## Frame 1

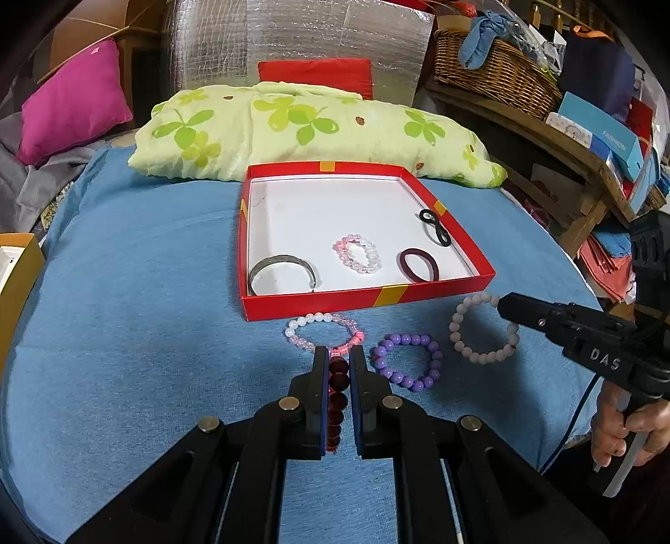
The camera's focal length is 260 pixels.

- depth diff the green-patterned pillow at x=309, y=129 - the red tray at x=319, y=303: 6.4 inches
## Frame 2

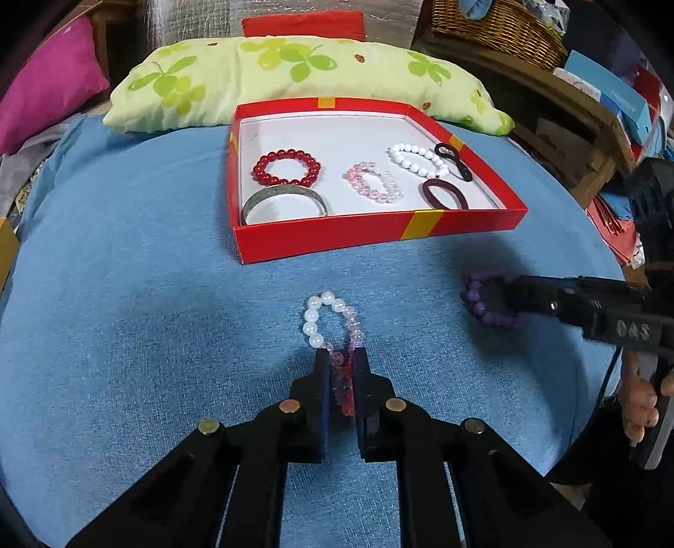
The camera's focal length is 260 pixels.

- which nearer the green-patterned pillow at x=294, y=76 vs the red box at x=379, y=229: the red box
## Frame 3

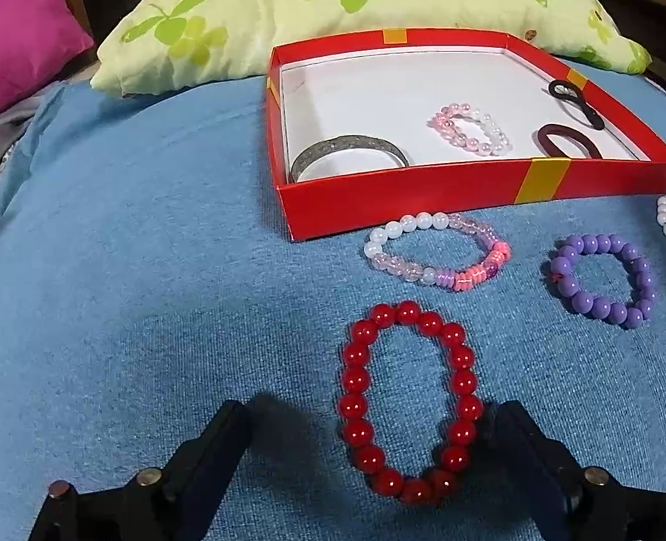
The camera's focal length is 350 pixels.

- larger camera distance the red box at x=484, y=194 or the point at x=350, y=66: the point at x=350, y=66
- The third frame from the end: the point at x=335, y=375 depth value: 4.6 inches
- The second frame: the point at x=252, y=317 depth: 5.5 inches
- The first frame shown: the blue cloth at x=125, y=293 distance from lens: 8.0 inches
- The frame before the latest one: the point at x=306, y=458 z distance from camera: 2.5 inches
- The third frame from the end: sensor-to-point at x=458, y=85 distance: 21.7 inches
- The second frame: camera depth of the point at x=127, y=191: 7.7 inches
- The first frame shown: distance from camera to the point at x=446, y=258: 11.6 inches
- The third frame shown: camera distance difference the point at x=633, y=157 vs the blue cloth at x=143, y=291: 1.0 inches
